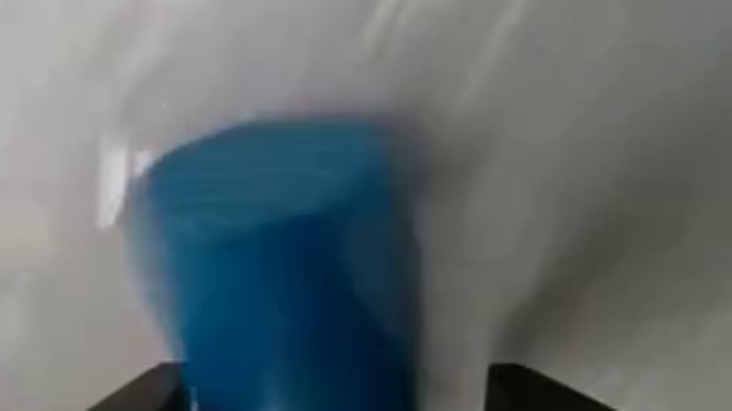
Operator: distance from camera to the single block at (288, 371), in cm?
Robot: 9.1 cm.
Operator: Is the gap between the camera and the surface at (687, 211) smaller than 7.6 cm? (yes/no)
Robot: No.
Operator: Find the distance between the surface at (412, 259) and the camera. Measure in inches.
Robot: 4.2 in.
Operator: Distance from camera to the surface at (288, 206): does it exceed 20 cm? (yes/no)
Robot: No.
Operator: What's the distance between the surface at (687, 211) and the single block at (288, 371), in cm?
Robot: 5.3 cm.
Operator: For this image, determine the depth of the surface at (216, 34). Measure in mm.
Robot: 95 mm.
